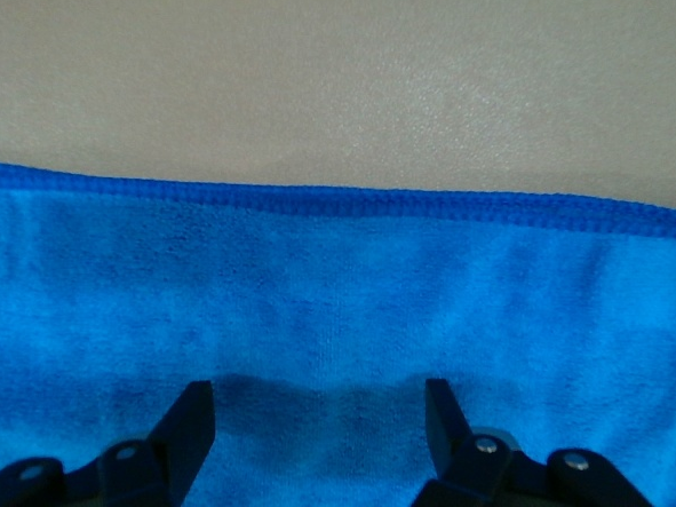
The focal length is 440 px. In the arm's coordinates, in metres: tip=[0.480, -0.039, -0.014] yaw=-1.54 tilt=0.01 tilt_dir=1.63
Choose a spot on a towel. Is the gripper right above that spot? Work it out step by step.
Towel: pixel (316, 300)
Going straight down, the gripper lands at: (319, 395)
Gap right in the image ≈ 0.000 m
Gap up in the image ≈ 0.039 m
Image right, in the arm's axes = (cos(yaw), sin(yaw)) = (cos(-1.54), sin(-1.54)) = (0.031, -1.000)
Image up, in the arm's axes = (-sin(yaw), cos(yaw)) = (1.000, 0.031)
Move = gap right * image right + gap up * image up = 0.000 * (0.031, -1.000) + 0.039 * (1.000, 0.031) = (0.039, 0.001) m
Goal = tip + move = (0.480, -0.039) + (0.039, 0.001) = (0.519, -0.038) m
Length of the move = sqrt(0.039^2 + 0.001^2) = 0.039 m
Lined up (within 0.02 m)? 0.039 >= 0.02, so no
